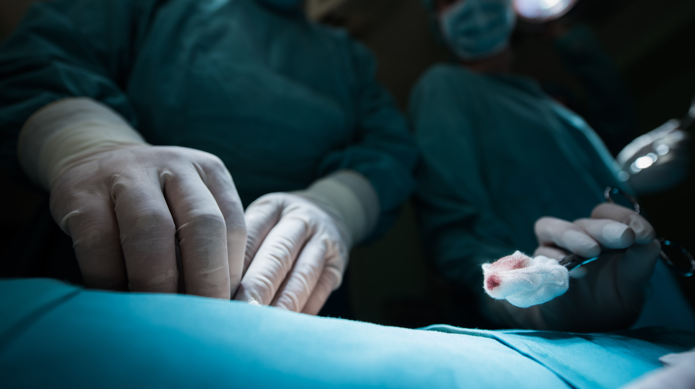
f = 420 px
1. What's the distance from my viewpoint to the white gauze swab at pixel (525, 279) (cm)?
The camera is 22.7cm from the white gauze swab at pixel (525, 279).
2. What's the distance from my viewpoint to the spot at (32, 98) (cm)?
The camera is 32.3cm from the spot at (32, 98).
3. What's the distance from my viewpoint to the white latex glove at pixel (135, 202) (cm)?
The camera is 23.3cm from the white latex glove at pixel (135, 202).
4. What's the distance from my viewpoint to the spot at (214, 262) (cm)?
The camera is 23.7cm from the spot at (214, 262).
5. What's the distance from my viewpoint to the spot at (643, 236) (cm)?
The camera is 26.1cm from the spot at (643, 236).
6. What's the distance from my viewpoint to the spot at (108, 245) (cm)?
The camera is 22.8cm from the spot at (108, 245).
